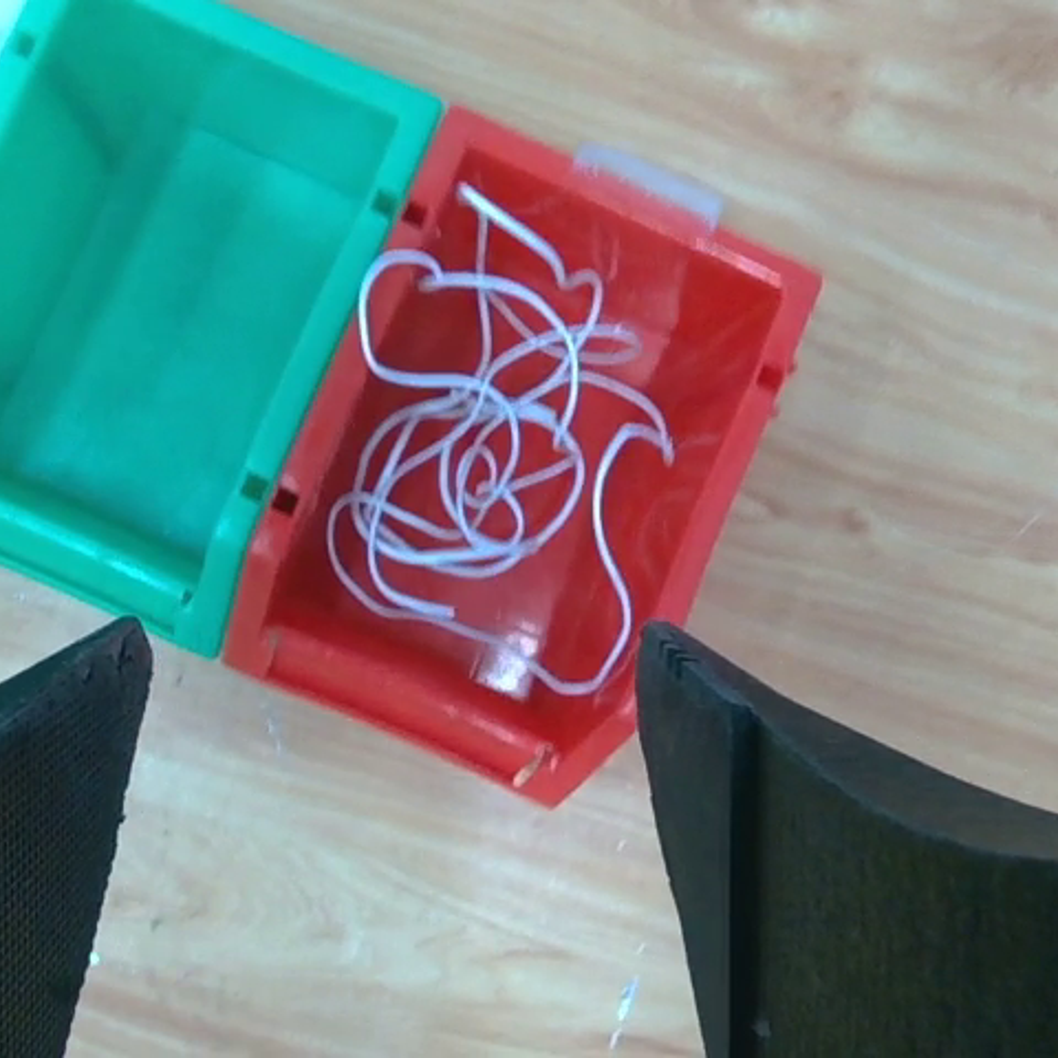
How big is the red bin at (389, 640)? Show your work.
True size ≈ 17.9 cm
Edges: (397, 735), (642, 193)
Size in pixels = √((642 − 397)² + (735 − 193)²) = 595 px
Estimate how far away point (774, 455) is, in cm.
34.9
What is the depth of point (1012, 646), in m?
0.349
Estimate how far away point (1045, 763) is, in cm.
34.8
